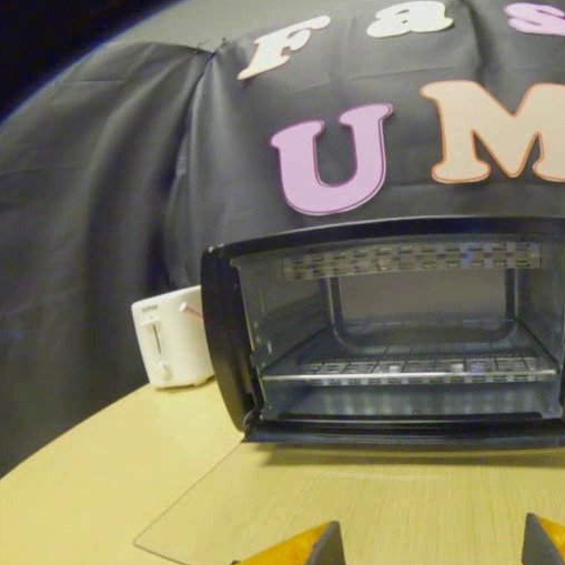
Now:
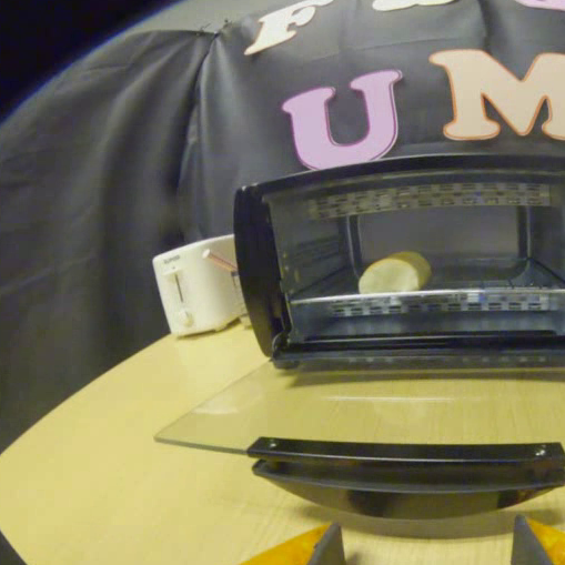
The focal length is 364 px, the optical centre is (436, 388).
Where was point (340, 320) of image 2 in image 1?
[317, 390]
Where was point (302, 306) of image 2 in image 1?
[275, 382]
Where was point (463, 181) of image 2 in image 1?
[448, 242]
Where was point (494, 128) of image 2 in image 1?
[484, 169]
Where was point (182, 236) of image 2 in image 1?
[167, 275]
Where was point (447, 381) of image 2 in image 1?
[426, 465]
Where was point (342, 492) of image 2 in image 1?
out of view
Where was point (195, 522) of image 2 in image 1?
out of view
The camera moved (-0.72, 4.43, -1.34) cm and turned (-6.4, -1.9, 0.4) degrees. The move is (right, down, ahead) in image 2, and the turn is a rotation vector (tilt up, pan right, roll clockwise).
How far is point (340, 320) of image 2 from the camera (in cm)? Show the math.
In image 1: (317, 390)
Lens distortion: too large to triangulate
Estimated depth: about 30.2 cm
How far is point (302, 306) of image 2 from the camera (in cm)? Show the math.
In image 1: (275, 382)
Lens distortion: too large to triangulate
Estimated depth: about 29.4 cm
